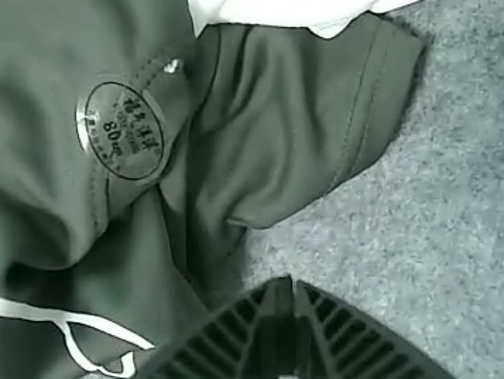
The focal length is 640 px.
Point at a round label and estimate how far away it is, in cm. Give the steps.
Location: (123, 129)
Edge pixels: (90, 94), (157, 168)
Span in pixels = sqrt((157 - 90)^2 + (168 - 94)^2) = 100 px
Real span ≈ 3.0 cm
Depth = focal length * real span / span in pixels = 640 * 3.0 / 100 = 19.2 cm
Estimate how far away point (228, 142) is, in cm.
23.1
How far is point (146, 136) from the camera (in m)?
0.20
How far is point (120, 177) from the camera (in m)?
0.20
